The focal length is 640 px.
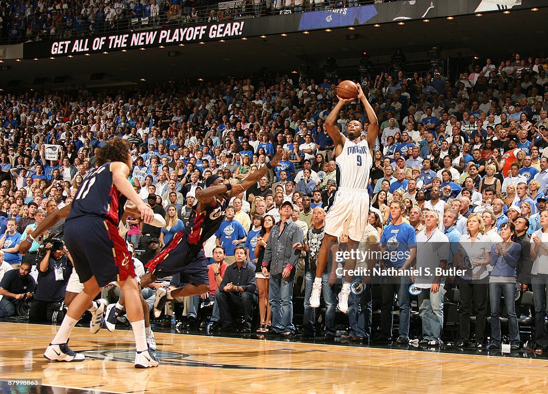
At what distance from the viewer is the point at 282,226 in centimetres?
996

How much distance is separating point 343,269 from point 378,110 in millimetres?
8009

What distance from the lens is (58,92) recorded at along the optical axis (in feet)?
85.3

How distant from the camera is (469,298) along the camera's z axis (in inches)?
344

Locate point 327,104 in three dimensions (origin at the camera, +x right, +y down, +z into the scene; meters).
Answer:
(1.45, -2.49, 17.22)

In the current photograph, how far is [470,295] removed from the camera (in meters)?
8.74

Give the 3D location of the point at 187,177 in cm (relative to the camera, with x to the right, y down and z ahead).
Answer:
(-200, -45, 1484)

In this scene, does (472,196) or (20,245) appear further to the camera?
(472,196)

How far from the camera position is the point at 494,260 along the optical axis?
8648 millimetres

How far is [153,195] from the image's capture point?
12.8 meters

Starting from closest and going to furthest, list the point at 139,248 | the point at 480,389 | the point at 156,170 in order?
1. the point at 480,389
2. the point at 139,248
3. the point at 156,170

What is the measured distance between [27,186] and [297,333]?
38.0ft

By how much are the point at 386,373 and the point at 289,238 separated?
394cm

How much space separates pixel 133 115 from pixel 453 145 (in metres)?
11.9

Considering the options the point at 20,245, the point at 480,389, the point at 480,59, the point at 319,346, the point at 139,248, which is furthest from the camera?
the point at 480,59

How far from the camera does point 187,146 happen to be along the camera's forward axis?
17797 mm

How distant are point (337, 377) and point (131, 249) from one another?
17.5 feet

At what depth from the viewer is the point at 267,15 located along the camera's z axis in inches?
734

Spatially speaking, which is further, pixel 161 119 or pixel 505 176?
pixel 161 119

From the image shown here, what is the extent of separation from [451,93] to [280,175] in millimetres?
5377

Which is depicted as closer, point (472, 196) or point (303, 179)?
point (472, 196)

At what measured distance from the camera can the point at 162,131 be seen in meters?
18.8

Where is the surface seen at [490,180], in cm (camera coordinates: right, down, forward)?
(382, -30, 1131)
